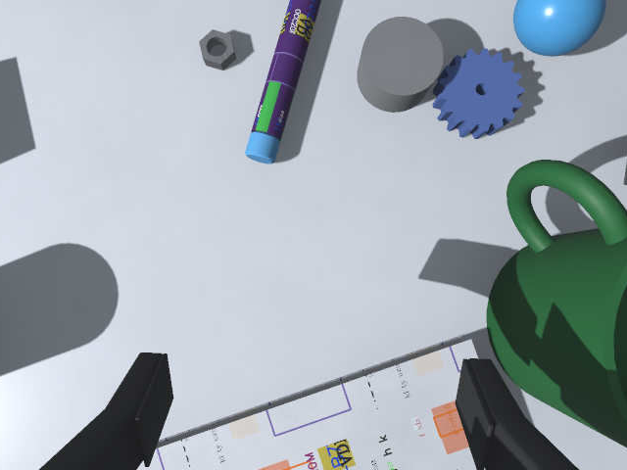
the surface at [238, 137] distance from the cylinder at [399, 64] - 0.087 m
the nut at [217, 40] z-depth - 0.255 m
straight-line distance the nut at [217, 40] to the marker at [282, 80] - 0.044 m
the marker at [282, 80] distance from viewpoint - 0.243 m
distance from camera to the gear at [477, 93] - 0.244 m
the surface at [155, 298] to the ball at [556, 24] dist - 0.228 m
